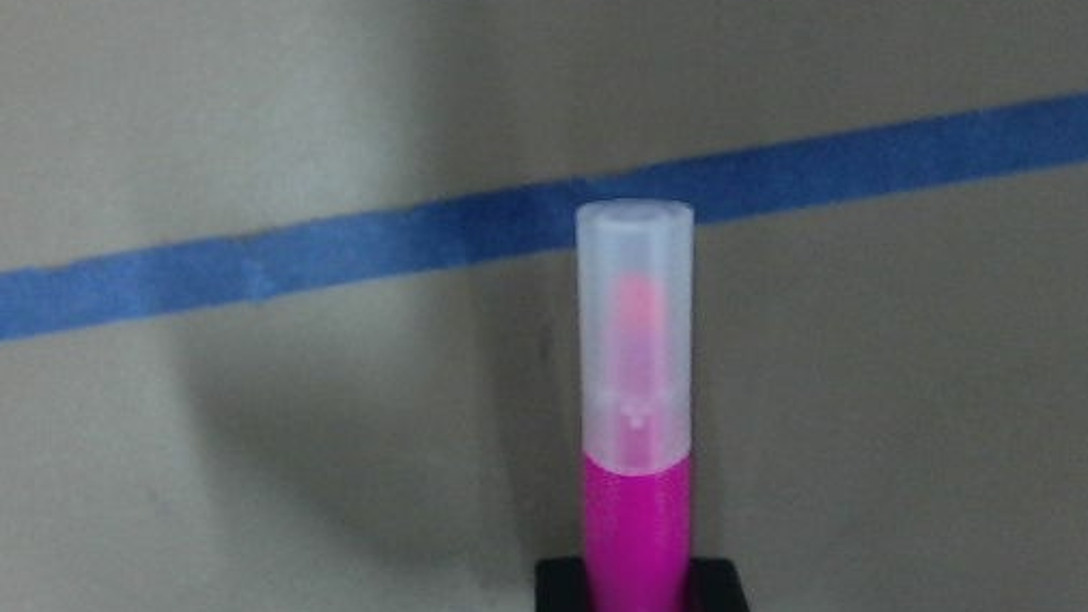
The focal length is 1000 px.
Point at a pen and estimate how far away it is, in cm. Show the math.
Position in the image: (630, 240)
Edge pixels: (584, 489), (688, 489)
Apparent size = 688 - 584 = 104 px
Physical size ≈ 1.5 cm
Depth = focal length * physical size / apparent size = 1000 * 1.5 / 104 = 14.4 cm
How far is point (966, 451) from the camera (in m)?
0.15
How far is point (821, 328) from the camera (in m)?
0.15
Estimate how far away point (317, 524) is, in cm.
15.4
